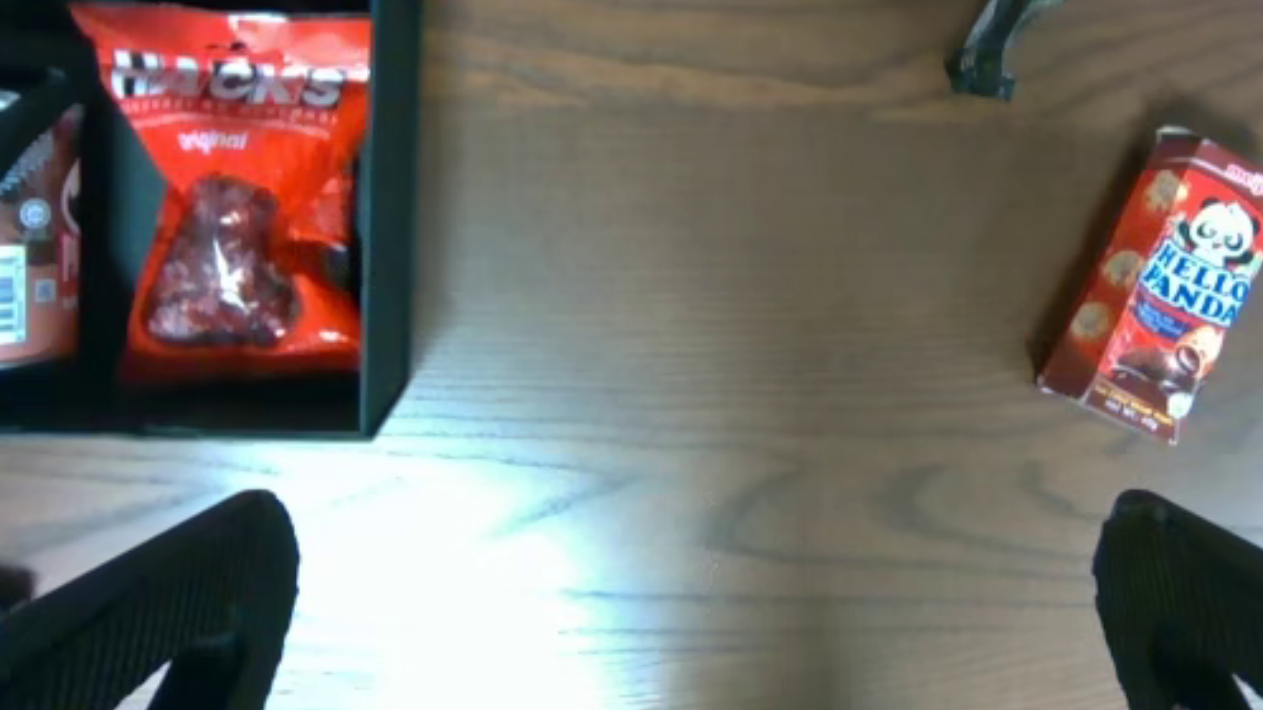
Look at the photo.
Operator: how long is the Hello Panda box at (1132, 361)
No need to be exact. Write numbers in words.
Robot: One hundred thirty-nine millimetres.
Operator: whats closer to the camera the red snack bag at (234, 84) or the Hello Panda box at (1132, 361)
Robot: The red snack bag.
